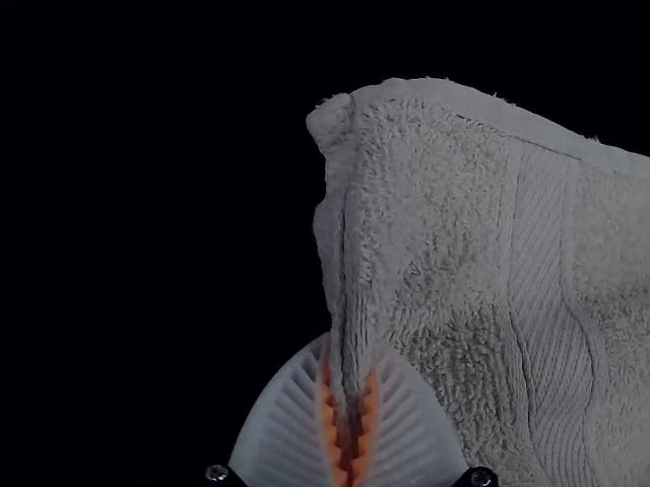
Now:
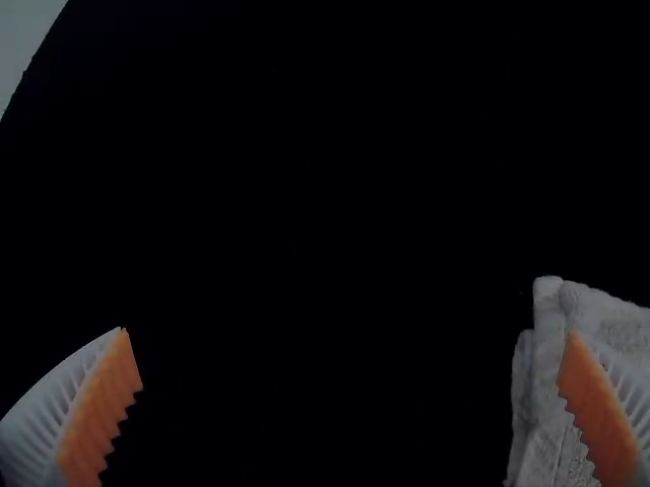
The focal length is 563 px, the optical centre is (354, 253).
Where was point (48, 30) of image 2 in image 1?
out of view
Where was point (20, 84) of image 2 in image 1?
out of view
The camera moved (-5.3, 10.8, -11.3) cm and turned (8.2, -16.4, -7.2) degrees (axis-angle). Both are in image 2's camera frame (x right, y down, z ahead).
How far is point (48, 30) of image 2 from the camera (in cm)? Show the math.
In image 1: out of view, so can't triangulate
Depth ≈ 41.7 cm
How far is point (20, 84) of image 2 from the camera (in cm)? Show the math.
In image 1: out of view, so can't triangulate
Depth ≈ 35.2 cm
